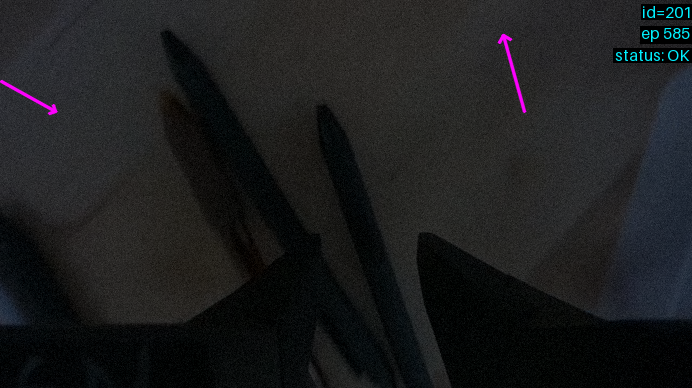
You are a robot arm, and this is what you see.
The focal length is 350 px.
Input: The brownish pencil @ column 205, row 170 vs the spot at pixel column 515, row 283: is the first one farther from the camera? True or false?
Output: true
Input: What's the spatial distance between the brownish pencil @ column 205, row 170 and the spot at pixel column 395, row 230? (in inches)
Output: 2.6 inches
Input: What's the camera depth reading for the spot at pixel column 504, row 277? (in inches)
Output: 3.0 inches
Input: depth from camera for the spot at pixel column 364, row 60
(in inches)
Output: 4.6 inches
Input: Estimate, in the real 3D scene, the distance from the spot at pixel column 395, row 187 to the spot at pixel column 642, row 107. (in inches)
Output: 3.8 inches
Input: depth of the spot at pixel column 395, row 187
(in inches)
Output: 4.8 inches
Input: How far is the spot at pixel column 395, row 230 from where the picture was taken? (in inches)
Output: 4.9 inches
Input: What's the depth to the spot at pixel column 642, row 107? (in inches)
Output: 5.1 inches
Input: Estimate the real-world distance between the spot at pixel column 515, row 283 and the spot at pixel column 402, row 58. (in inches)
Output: 3.2 inches
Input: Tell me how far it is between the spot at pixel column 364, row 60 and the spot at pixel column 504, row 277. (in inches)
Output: 3.2 inches
